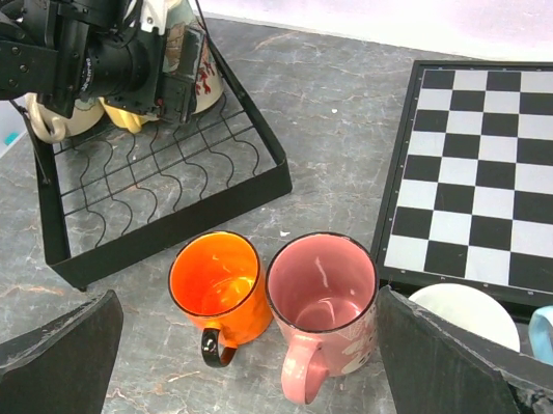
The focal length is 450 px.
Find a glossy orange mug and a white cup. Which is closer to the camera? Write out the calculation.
Glossy orange mug: pixel (221, 285), depth ≈ 48.3 cm
White cup: pixel (468, 311), depth ≈ 33.1 cm
Comparison: 33.1 < 48.3
Closer to the camera: white cup
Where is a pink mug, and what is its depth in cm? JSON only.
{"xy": [323, 296], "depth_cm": 44.1}
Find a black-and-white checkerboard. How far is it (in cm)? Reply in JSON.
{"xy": [478, 156], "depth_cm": 46.6}
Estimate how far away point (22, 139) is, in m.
0.733
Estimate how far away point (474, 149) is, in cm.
47.1
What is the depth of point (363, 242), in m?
0.487
